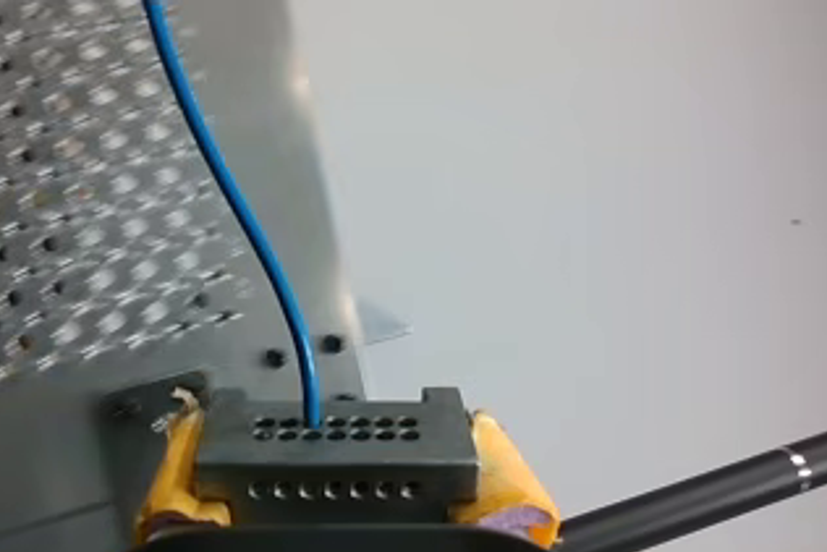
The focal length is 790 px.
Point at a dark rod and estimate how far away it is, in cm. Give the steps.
Location: (721, 493)
Endpoints: (713, 472), (729, 519)
Span in pixels = sqrt((729 - 713)^2 + (519 - 472)^2) = 50 px
Real span ≈ 2.8 cm
Depth = focal length * real span / span in pixels = 790 * 2.8 / 50 = 44.2 cm
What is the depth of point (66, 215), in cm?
35.7
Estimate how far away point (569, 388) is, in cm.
44.2
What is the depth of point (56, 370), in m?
0.357
